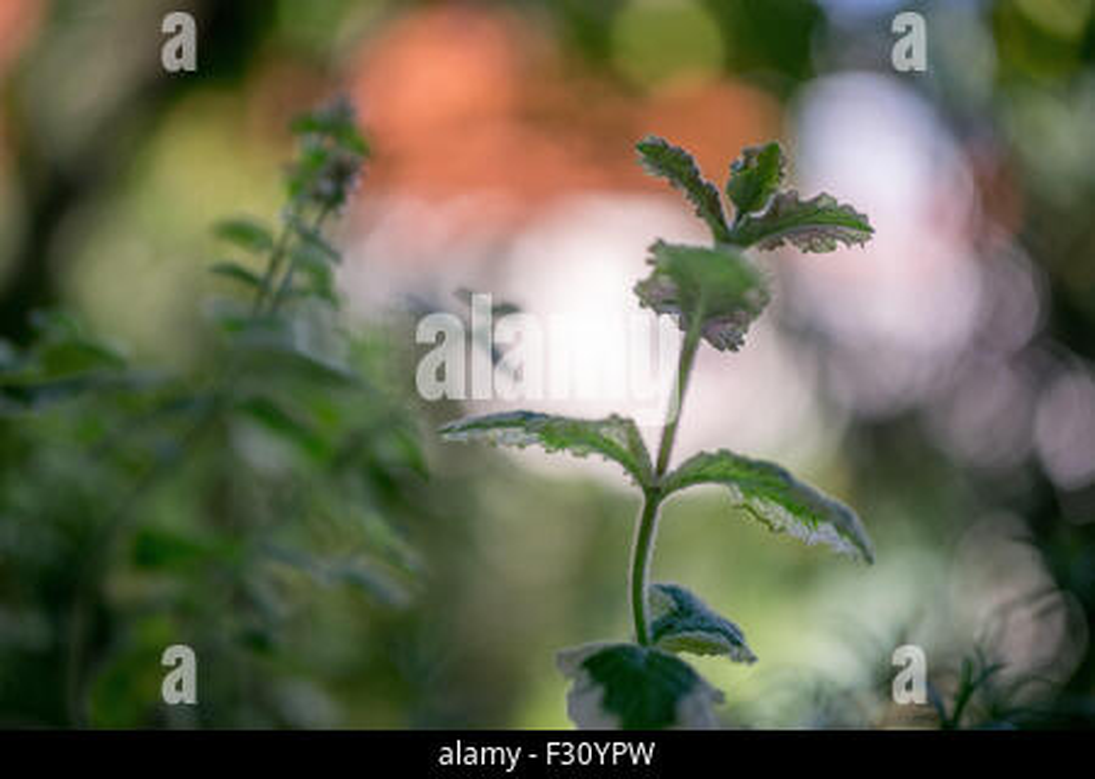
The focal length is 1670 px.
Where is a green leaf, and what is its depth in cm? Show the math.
Position in the image: (777, 500)
Opposite edges: (684, 461), (869, 541)
Apparent span = √((869 - 684)² + (541 - 461)²) = 202 px
True span ≈ 4.3 cm
Depth = focal length · true span / apparent span = 1670 · 4.3 / 202 = 35.5 cm
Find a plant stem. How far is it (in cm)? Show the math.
Position in the image: (655, 492)
Opposite edges: (636, 639), (699, 310)
Apparent span = √((699 - 636)² + (639 - 310)²) = 335 px
True span ≈ 7.1 cm
Depth = focal length · true span / apparent span = 1670 · 7.1 / 335 = 35.4 cm
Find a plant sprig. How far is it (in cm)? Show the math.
Position in the image: (753, 488)
Opposite edges: (636, 726), (753, 147)
Apparent span = √((753 - 636)² + (726 - 147)²) = 591 px
True span ≈ 12.6 cm
Depth = focal length · true span / apparent span = 1670 · 12.6 / 591 = 35.6 cm
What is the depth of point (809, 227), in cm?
36.2
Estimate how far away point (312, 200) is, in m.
0.461
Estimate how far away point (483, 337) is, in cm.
44.6
